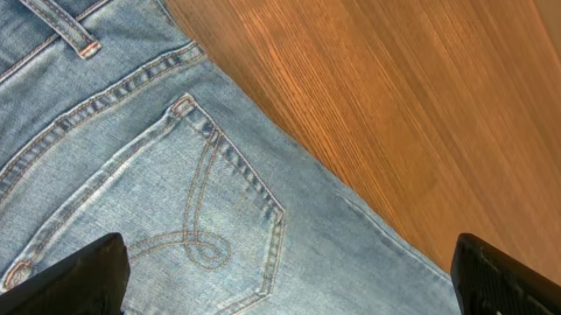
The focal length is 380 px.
[INFO] fingers to the stitched back pocket forward along the gripper's axis: 0.149 m
[INFO] fingers to the denim forward along the gripper's axis: 0.149 m
[INFO] left or right from the jaws to the stitched back pocket: Left
